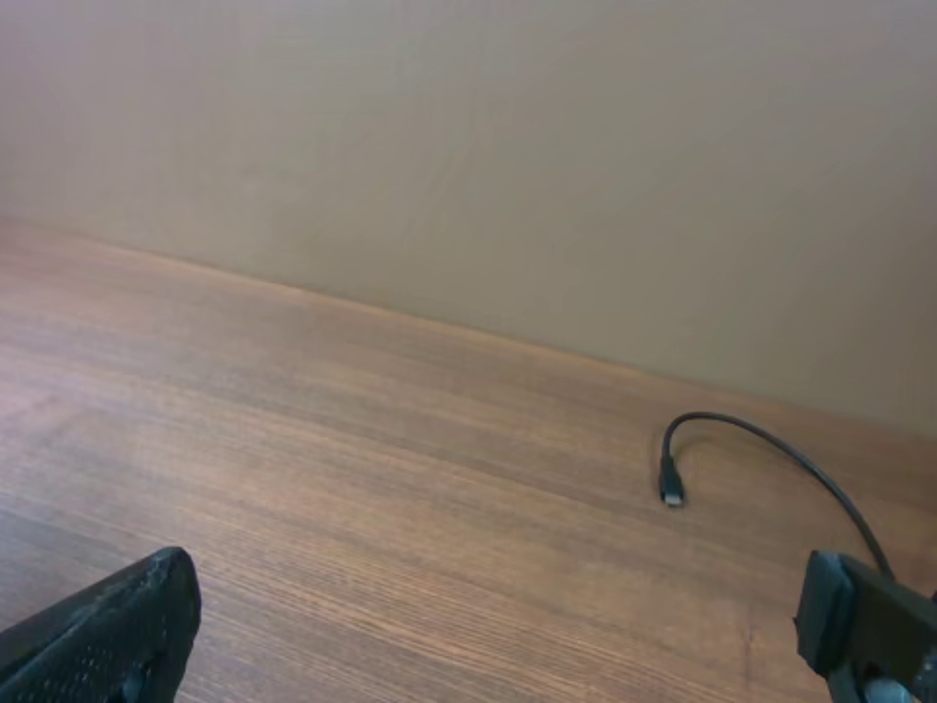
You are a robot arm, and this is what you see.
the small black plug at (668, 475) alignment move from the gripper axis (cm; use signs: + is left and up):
(-11.3, -20.0)
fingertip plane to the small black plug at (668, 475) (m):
0.307
